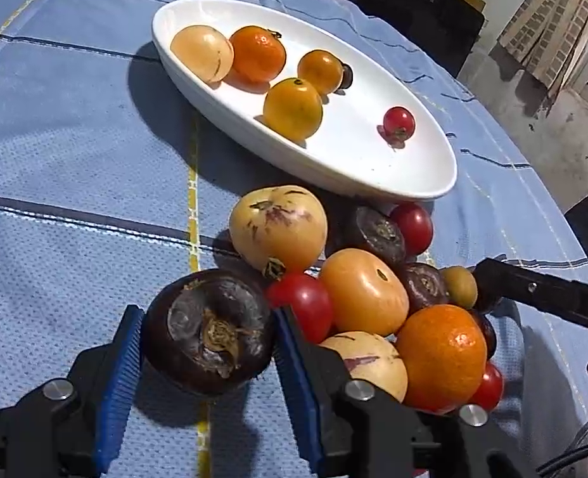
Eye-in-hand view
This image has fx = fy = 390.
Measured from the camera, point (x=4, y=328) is 10.4 cm away.
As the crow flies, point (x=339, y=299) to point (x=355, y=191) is 7.0 cm.
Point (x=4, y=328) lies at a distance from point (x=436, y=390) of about 16.5 cm.
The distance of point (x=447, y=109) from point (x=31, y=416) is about 58.9 cm.
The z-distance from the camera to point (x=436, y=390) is 14.3 cm.
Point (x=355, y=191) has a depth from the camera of 20.5 cm.
